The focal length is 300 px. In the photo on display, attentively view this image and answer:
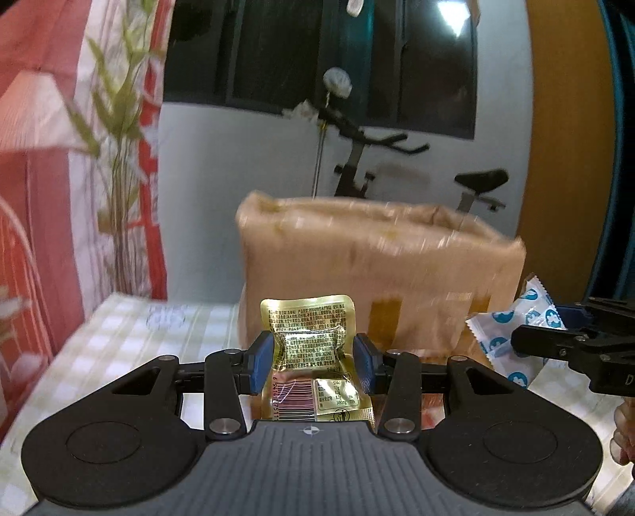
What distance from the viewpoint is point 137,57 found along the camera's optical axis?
0.465 metres

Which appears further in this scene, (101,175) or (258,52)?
(258,52)

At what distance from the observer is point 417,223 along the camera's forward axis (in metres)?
0.432

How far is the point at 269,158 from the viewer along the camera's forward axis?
1.420 metres

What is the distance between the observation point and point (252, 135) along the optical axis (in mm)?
1293

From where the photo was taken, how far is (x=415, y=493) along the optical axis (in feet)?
0.133

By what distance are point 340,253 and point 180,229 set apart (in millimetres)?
1060

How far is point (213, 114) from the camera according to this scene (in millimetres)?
1083

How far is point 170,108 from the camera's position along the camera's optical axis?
2.978ft

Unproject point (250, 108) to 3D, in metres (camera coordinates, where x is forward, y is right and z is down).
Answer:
(1.309, -0.301, -0.799)

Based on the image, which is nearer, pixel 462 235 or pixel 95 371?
pixel 462 235

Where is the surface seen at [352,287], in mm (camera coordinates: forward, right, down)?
(238, 33, 15)

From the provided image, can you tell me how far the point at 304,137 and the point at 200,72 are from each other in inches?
27.53

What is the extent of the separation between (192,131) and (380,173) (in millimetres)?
987

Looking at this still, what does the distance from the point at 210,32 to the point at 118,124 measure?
1032 mm

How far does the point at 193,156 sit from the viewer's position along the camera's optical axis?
1068 mm

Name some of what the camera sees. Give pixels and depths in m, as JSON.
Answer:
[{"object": "gold foil packet", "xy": [307, 345], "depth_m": 0.145}, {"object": "cardboard box", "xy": [381, 254], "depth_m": 0.230}]
